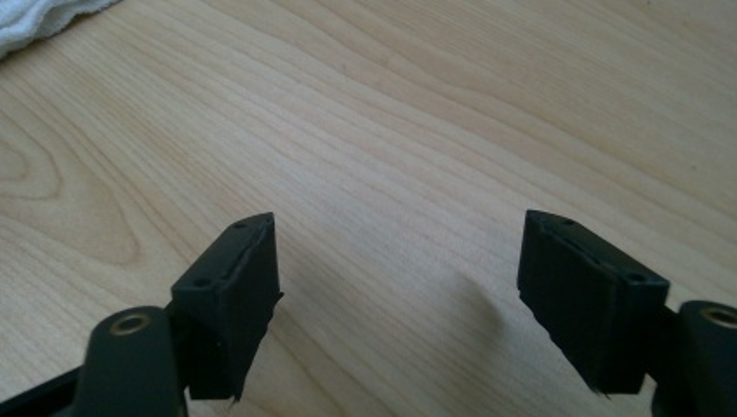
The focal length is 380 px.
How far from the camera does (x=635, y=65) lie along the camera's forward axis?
170 millimetres

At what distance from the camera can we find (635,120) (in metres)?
0.155

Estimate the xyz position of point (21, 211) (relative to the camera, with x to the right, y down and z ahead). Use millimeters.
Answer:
(-107, 1, 117)

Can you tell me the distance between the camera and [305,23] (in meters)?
0.166

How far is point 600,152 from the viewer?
0.479 feet

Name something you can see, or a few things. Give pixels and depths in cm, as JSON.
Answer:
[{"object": "white cloth", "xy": [44, 21], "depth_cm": 14.7}]

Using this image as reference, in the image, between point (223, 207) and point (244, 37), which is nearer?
point (223, 207)

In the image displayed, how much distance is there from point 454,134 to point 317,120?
0.052 metres

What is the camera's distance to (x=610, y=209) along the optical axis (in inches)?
5.30

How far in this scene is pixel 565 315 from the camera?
0.077 meters

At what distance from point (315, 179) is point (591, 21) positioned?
159 mm

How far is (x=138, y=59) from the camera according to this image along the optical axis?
149mm

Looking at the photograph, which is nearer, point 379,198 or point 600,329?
point 600,329

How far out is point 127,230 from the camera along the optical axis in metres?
0.116

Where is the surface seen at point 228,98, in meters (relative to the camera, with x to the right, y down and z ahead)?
(-0.053, -0.042, 0.143)

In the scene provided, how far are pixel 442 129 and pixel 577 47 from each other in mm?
86

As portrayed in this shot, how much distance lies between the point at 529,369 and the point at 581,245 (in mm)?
51

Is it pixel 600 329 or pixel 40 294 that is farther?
pixel 40 294
